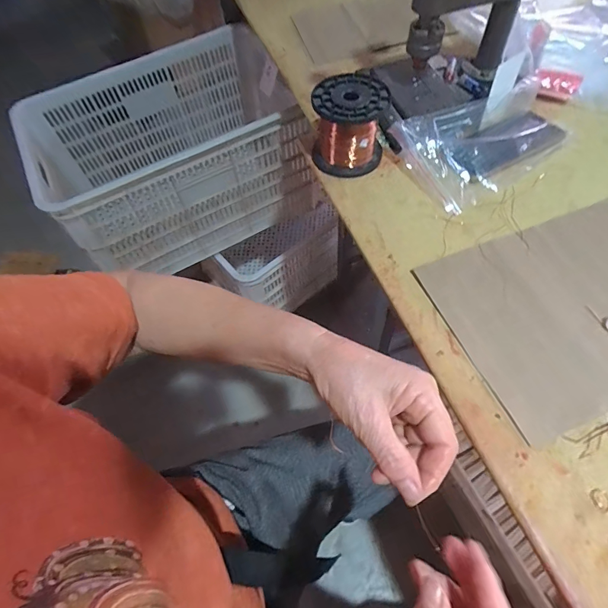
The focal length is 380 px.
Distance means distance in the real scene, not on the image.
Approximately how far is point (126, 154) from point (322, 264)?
629mm

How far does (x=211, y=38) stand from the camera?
0.948m

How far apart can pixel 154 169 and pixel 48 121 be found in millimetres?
378

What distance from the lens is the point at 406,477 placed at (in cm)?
24.6

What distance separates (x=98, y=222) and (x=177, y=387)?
1.880 ft

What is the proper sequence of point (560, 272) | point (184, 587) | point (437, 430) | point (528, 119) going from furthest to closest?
1. point (528, 119)
2. point (560, 272)
3. point (184, 587)
4. point (437, 430)

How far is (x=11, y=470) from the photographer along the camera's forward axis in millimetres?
223

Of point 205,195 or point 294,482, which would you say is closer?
point 294,482

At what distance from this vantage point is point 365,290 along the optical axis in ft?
4.170

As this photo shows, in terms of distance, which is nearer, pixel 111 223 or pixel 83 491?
pixel 83 491

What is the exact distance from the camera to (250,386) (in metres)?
1.139

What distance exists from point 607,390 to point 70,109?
1.110 meters

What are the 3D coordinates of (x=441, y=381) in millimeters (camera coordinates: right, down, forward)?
(132, 75, 370)

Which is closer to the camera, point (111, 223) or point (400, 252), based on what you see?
point (400, 252)

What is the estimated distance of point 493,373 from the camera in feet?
1.215

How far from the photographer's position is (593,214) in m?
0.468

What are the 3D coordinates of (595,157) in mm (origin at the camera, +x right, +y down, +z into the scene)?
(388, -194, 513)

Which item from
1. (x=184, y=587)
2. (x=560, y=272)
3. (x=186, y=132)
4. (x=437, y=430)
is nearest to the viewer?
(x=437, y=430)

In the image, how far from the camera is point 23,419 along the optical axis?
0.237m

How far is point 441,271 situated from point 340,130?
22.2 cm

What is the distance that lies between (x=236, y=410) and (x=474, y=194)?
0.881 metres

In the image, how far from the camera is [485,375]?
14.58 inches

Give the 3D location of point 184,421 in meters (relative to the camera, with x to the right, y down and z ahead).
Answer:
(-0.348, 0.341, 1.105)
